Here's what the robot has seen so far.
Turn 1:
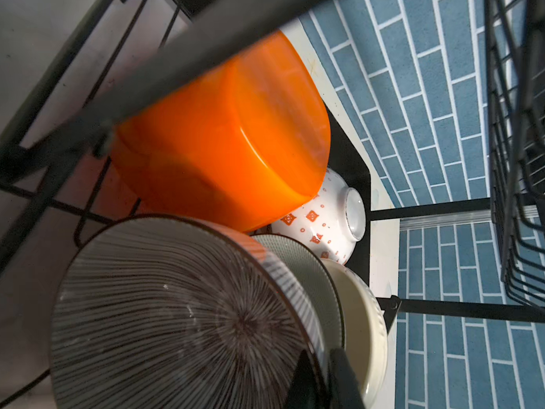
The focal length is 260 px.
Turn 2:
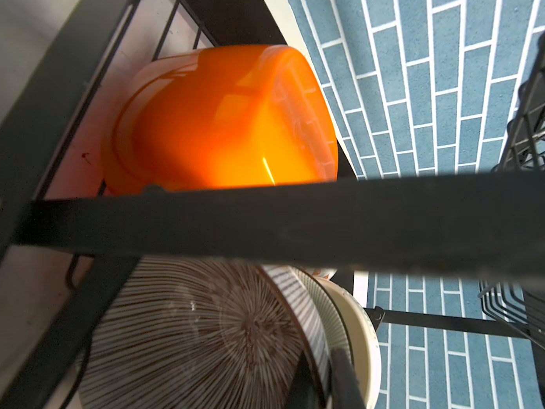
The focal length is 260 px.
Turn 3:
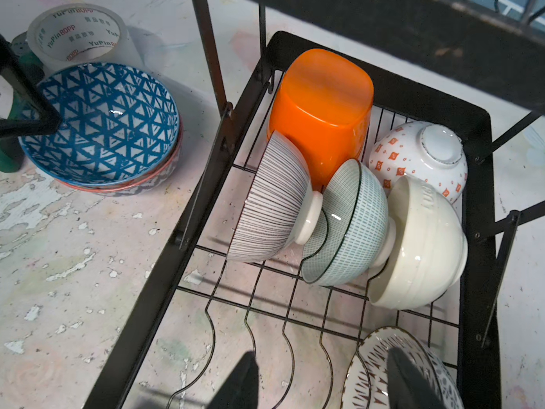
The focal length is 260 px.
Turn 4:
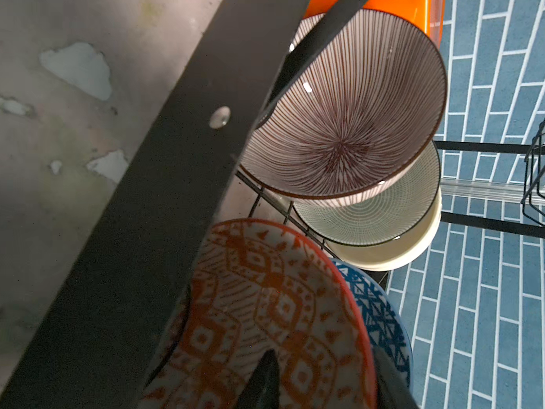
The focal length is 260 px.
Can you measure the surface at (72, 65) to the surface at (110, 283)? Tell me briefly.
The distance is about 8.0 centimeters.
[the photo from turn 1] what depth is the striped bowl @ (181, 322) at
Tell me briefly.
That's 13.8 centimeters.
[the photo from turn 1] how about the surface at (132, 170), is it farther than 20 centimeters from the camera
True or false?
false
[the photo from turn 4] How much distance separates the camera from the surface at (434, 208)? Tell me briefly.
It's 19.7 centimeters away.
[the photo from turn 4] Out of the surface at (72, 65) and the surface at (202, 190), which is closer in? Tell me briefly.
Going with the surface at (202, 190).
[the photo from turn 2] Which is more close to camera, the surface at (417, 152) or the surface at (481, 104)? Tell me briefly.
Looks like the surface at (481, 104).
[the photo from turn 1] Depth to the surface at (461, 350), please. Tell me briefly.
Roughly 49.2 centimeters.
